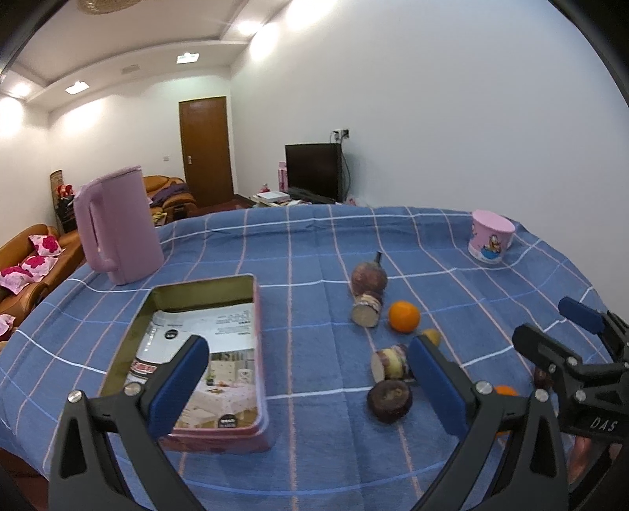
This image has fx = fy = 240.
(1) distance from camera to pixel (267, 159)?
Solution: 284.5 cm
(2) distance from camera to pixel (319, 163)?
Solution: 174.2 cm
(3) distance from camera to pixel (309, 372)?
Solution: 21.7 cm
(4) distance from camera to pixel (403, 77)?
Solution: 97.7 cm
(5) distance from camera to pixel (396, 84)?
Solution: 104.4 cm
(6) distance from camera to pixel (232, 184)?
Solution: 425.5 cm
